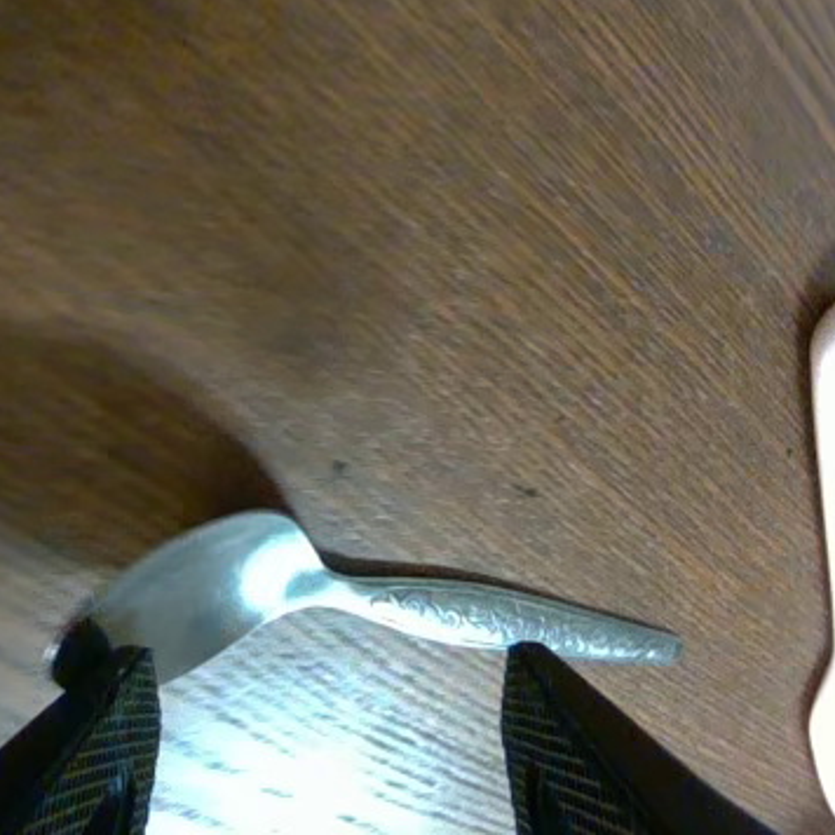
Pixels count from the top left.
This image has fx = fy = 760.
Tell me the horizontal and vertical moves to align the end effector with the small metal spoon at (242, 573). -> Left: 0.5 inches, up: 0.1 inches
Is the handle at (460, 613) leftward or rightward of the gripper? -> Right
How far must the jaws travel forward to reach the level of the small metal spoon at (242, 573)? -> Approximately 0.8 inches
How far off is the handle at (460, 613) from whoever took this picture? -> Approximately 5.2 inches
